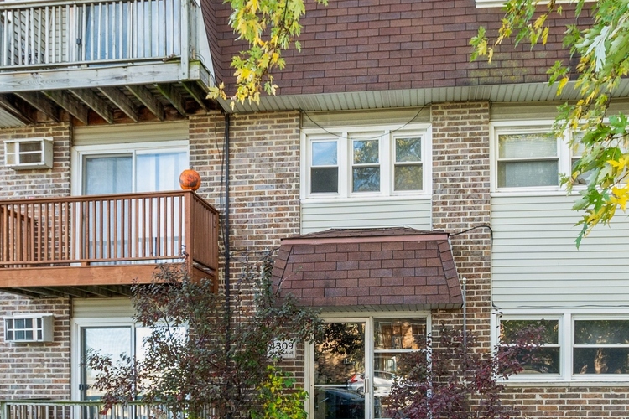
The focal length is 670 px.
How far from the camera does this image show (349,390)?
9.68 meters

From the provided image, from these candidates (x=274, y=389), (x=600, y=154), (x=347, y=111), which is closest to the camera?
(x=600, y=154)

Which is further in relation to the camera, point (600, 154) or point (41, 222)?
point (41, 222)

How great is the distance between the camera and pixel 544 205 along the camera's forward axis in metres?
9.64

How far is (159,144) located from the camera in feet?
35.9

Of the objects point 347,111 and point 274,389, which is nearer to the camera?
point 274,389

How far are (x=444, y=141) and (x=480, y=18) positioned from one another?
1718 mm

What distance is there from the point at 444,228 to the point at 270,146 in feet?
9.47

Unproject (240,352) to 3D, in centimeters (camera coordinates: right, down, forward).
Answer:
(-92, 181, 834)

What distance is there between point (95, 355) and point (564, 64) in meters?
7.22

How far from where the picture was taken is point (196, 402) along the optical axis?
26.2 ft

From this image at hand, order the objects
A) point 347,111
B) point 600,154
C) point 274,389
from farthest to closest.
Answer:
point 347,111 > point 274,389 > point 600,154

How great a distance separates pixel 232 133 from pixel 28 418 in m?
5.15

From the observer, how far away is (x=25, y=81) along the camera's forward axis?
9946 mm

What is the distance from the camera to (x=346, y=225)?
1009 centimetres

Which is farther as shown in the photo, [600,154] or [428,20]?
[428,20]

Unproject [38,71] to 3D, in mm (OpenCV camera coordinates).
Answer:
(-3790, -1846, 9946)

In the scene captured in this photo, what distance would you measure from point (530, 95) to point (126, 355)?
701 cm

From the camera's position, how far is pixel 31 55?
10217mm

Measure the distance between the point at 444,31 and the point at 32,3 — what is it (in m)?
5.78

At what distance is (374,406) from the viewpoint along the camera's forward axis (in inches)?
377

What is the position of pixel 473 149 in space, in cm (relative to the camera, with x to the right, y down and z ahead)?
(233, -84, 984)

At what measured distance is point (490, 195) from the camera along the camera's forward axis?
976 centimetres
